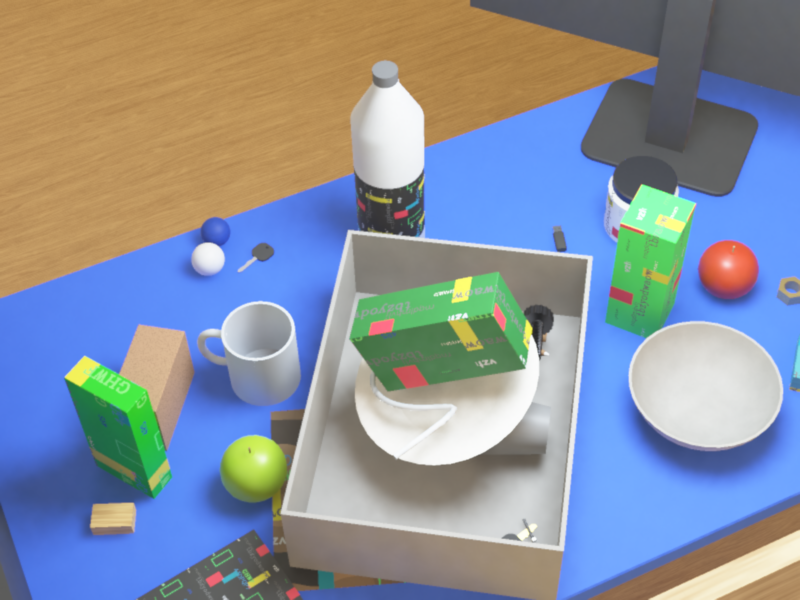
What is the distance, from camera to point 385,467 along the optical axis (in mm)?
1658

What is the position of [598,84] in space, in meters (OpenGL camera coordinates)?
(0.455, 0.494, -3.221)

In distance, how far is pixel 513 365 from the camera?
154.9 centimetres

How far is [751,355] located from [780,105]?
0.485m

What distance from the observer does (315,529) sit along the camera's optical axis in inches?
59.28

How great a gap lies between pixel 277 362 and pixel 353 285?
0.183m

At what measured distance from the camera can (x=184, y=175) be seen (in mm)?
3075

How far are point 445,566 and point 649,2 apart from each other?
0.780m

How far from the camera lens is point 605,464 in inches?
65.27

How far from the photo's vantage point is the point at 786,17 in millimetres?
1741

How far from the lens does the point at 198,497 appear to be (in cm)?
164.3

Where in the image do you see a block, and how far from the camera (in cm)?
[113,518], 160.7 cm

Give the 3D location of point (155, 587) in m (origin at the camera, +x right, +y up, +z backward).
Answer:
(-0.271, -0.319, -1.560)

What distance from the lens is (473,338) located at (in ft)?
5.005

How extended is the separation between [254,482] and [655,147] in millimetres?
763

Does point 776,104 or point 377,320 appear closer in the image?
point 377,320

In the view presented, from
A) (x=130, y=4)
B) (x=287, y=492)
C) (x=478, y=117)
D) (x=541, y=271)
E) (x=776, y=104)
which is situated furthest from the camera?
(x=130, y=4)
